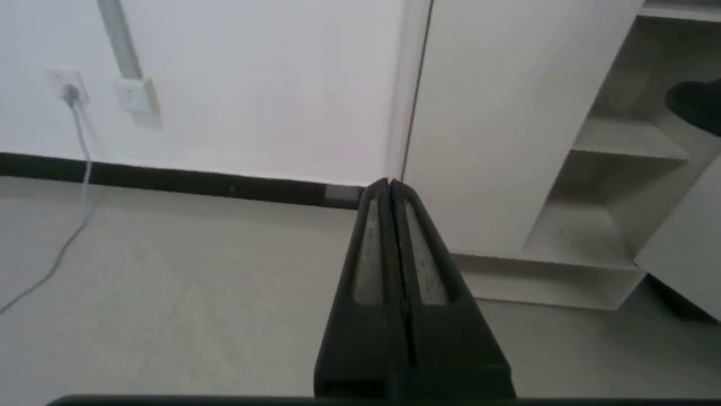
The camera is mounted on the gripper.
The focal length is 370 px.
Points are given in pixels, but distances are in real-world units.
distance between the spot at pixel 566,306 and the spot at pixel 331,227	60cm
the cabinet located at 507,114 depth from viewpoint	56cm
